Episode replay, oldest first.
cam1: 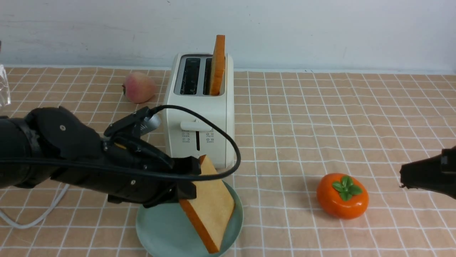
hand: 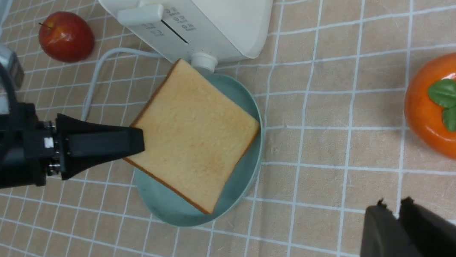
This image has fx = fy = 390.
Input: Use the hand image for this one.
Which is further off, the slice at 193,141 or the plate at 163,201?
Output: the plate
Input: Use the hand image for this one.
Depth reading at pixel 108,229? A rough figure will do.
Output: about 54 cm
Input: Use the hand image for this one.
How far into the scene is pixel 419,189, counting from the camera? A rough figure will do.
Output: about 33 cm
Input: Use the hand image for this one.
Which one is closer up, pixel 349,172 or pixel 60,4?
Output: pixel 349,172
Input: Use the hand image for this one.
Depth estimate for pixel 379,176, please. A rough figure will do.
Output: about 36 cm
